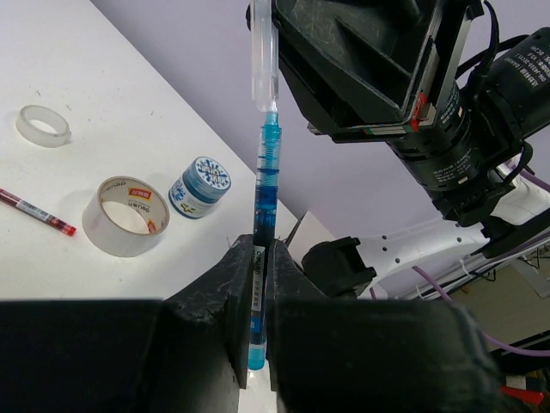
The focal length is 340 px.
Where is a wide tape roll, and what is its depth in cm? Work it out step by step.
Location: (132, 193)
Edges: (104, 251), (147, 185)
Apparent size = √((147 - 104)² + (251 - 185)²) = 79 px
Real size ≈ 9.5 cm
Distance = focal length · real size / apparent size = 340 · 9.5 / 79 = 40.9 cm
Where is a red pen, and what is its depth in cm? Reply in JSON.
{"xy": [6, 197], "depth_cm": 32.7}
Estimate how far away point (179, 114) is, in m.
0.650
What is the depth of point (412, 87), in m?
0.165
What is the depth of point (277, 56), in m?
0.137
